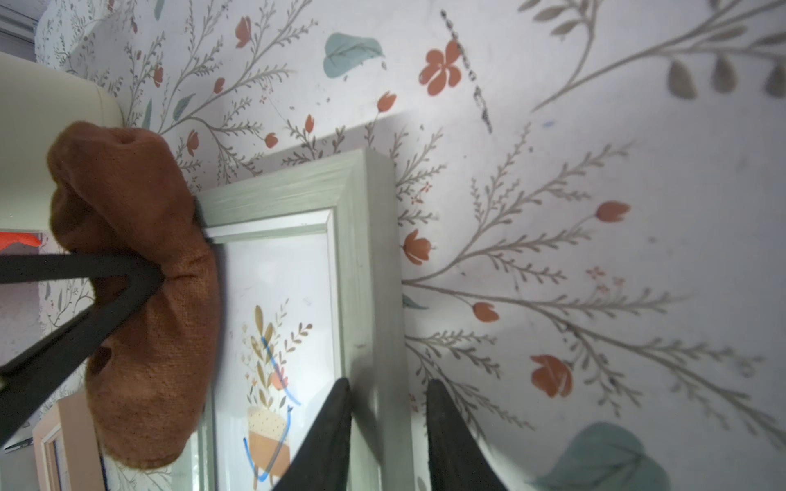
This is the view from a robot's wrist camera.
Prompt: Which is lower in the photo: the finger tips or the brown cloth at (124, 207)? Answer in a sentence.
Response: The finger tips are lower in the photo.

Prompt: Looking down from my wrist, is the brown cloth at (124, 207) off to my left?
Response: Yes.

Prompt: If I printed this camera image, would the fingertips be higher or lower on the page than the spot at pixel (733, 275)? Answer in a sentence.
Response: In the camera image, the fingertips appear lower than the spot at pixel (733, 275).

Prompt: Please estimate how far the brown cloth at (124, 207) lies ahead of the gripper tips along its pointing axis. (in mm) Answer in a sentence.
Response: Along where the gripper points, the separation between its tips and the brown cloth at (124, 207) is 50 mm.

